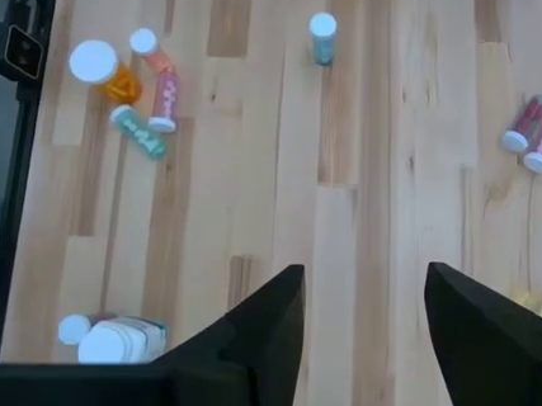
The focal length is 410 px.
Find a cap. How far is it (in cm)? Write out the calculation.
Pixel: (92, 58)
Edge pixels: (69, 61), (118, 61)
Apparent size = 118 - 69 = 49 px
Actual size ≈ 4.9 cm
Distance = focal length × actual size / apparent size = 410 × 4.9 / 49 = 41.0 cm
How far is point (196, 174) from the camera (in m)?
0.448
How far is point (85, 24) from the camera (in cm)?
47.6
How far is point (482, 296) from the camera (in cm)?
8.2
